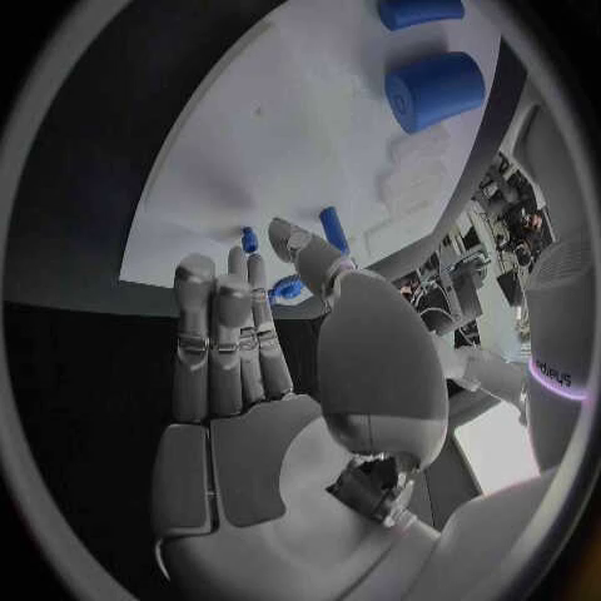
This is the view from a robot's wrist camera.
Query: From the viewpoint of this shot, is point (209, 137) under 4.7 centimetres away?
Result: Nope.
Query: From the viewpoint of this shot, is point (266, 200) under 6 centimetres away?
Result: Nope.
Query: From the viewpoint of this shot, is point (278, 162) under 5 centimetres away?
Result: Nope.
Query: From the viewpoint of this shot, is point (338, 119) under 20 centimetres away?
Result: Yep.
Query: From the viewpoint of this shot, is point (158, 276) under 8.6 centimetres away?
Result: Nope.
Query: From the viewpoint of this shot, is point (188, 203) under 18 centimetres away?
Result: Yep.
